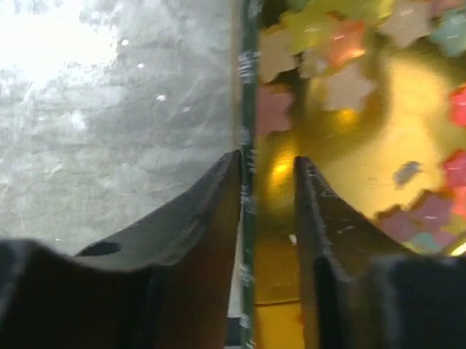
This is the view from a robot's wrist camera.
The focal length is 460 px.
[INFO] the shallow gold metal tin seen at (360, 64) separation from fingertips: 7 cm
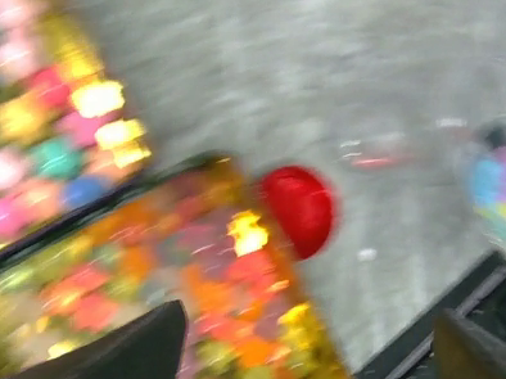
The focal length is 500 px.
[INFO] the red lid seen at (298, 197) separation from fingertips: 20 cm
